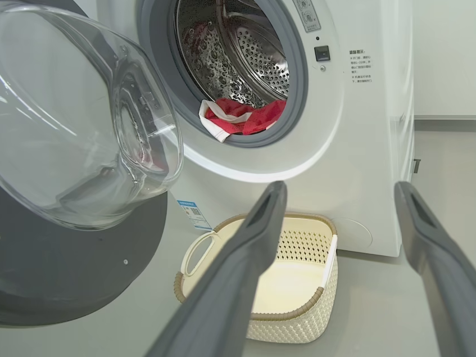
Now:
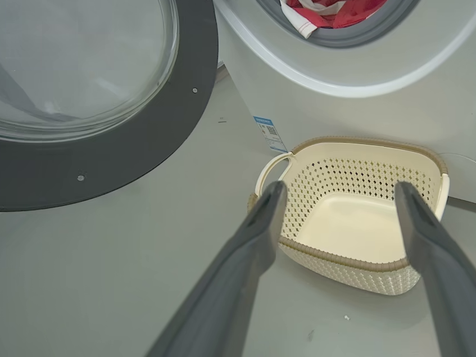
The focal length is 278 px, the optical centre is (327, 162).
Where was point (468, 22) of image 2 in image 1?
[330, 135]
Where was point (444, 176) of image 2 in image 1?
[334, 236]
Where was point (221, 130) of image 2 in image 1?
hidden
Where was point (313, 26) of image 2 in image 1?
[226, 133]
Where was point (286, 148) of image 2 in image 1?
[210, 226]
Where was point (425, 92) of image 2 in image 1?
[313, 177]
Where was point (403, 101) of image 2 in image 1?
[299, 184]
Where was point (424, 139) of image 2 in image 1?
[320, 209]
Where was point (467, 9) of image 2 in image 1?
[327, 128]
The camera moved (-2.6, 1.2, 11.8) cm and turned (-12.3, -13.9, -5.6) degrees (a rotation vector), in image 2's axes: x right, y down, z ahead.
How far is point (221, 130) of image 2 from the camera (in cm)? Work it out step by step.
In image 1: hidden, so can't triangulate
Depth ≈ 80.1 cm
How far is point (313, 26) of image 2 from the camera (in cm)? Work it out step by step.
In image 1: (226, 133)
Lens distortion: small
Without the rotation = (226, 133) rotated by (12.3, 13.9, 5.6) degrees = (301, 67)
Disparity in y = 67 - 26 = 41 px
Pixels from centre = 67 - 162 = -95 px
Depth = (focal length × move down - pixels from centre × move ahead) / disparity = (278 × 1.2 - (-95) × 11.8) / 41 = (333.6 - (-1121)) / 41 = 1454.6 / 41 = 35.5 cm
